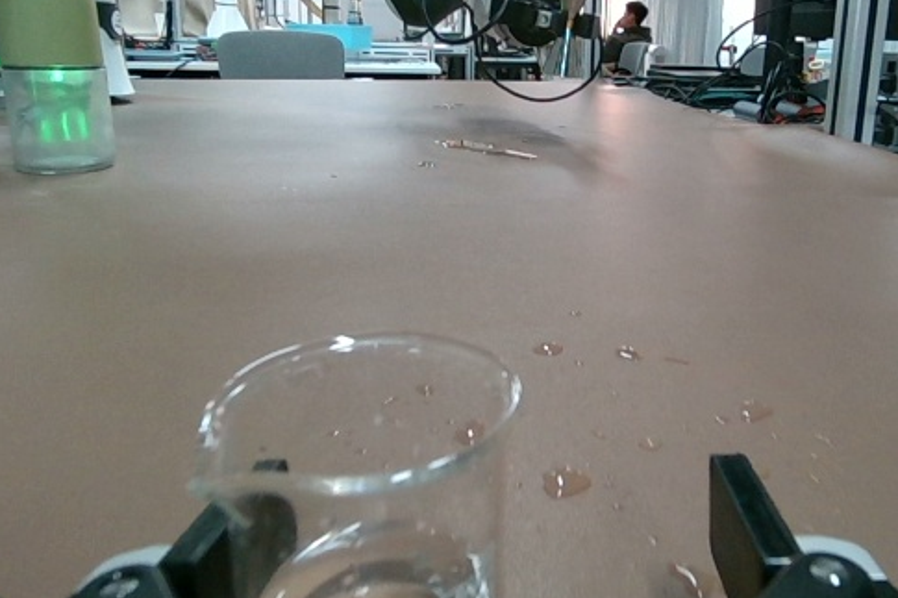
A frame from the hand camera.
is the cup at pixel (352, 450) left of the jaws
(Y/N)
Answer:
Y.
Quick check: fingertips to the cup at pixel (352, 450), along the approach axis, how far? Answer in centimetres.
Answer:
4.3 centimetres.
